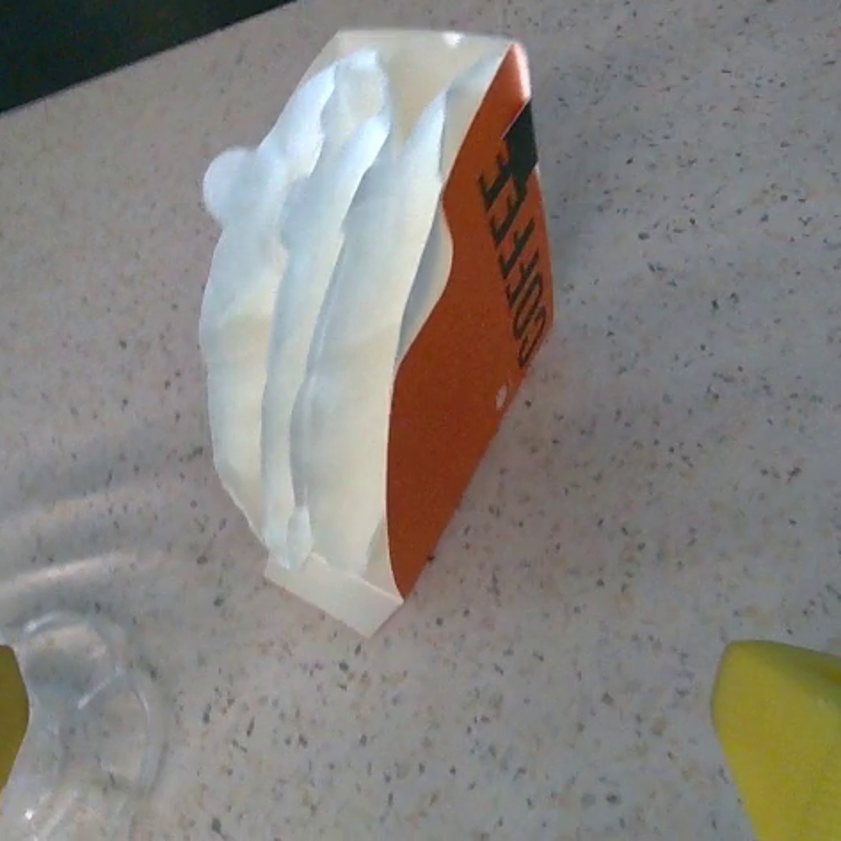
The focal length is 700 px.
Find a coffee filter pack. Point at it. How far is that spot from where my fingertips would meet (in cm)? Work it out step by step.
Where the fingertips would meet: pixel (366, 680), depth ≈ 9.3 cm
Coffee filter pack: pixel (372, 345), depth ≈ 16.5 cm
Ahead = object depth − fingertip depth = 16.5 − 9.3 = 7.2 cm
Right of the fingertips ≈ 0.2 cm
Down from the fingertips ≈ -5.2 cm
Straight-line distance = √(ahead² + right² + down²) = √(7.2² + 0.2² + (-5.2)²) = 8.9 cm
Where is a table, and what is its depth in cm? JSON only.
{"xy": [710, 219], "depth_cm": 25.5}
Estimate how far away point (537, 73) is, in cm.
31.7
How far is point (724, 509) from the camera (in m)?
0.207
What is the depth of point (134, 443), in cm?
28.3
